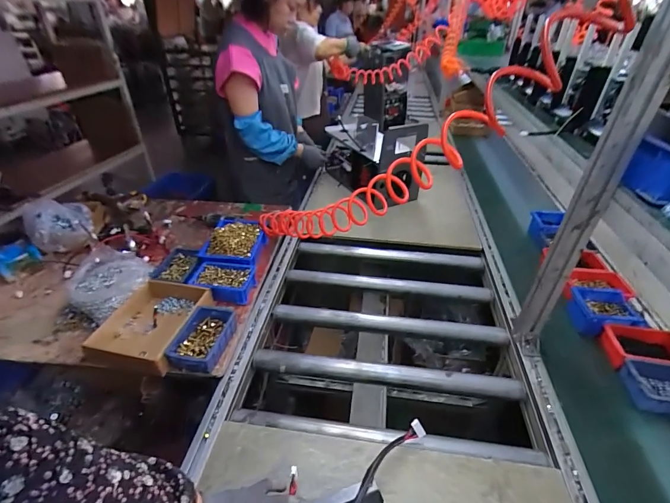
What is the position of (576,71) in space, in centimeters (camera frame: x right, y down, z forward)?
(57.5, -42.9, 83.6)

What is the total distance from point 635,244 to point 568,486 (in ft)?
1.34

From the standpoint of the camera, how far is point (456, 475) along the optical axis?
0.59 m

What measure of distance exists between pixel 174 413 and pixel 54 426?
903 mm

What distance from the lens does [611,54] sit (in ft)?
2.42

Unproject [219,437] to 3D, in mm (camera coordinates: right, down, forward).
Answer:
(-211, 338, 637)

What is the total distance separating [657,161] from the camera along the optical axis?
52.9cm

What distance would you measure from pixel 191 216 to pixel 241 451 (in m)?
0.83

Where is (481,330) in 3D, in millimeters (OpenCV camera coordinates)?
(367, 198, 878)

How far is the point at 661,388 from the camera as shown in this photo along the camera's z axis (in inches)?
28.45

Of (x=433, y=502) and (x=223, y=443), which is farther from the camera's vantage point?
(x=223, y=443)

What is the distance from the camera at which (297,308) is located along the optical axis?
93.2 centimetres

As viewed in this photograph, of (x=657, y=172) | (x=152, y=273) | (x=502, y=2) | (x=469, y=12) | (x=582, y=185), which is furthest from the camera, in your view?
(x=469, y=12)

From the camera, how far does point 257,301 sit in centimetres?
91.5

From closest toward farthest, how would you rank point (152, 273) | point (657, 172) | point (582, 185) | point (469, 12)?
point (657, 172), point (582, 185), point (152, 273), point (469, 12)

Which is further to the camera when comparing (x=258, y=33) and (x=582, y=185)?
(x=258, y=33)

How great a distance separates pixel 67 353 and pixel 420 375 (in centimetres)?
77.3

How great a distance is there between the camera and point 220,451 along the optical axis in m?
0.62

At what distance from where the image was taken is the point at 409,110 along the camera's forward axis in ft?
7.62

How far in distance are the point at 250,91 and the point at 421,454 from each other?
1094 millimetres

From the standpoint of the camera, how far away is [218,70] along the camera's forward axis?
118.8 centimetres

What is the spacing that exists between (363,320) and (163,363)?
465 mm

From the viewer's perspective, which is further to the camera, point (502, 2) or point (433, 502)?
point (502, 2)
